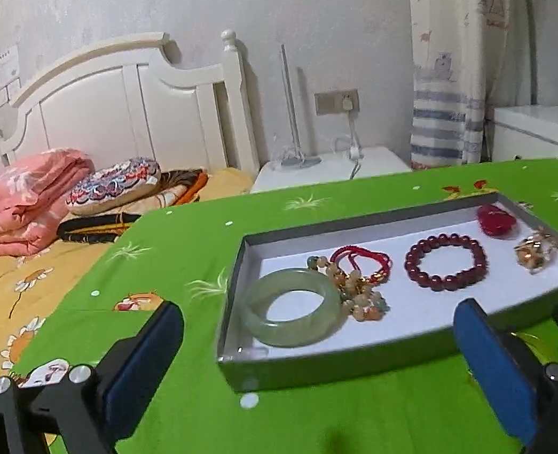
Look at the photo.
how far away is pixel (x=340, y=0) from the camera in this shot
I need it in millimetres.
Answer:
~1028 millimeters
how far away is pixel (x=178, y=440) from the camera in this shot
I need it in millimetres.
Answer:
~165 millimeters
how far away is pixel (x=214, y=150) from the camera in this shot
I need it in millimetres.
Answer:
~1295 millimeters
